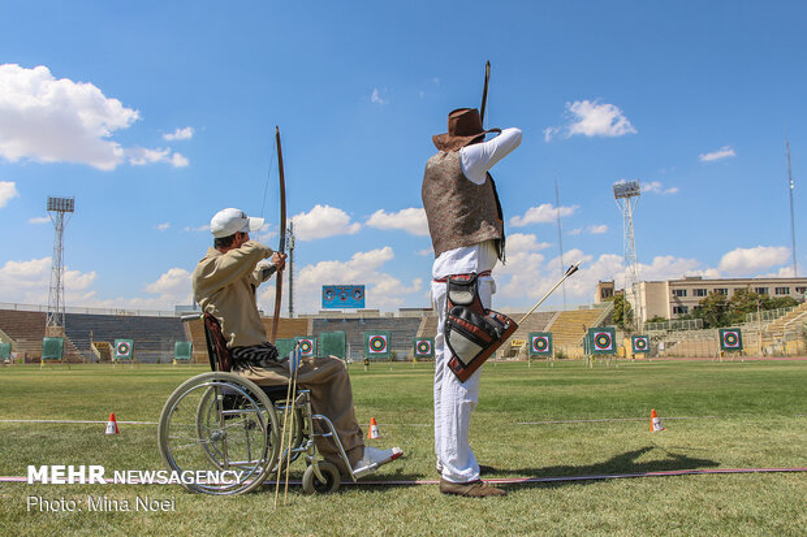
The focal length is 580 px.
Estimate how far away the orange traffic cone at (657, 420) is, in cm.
542.6
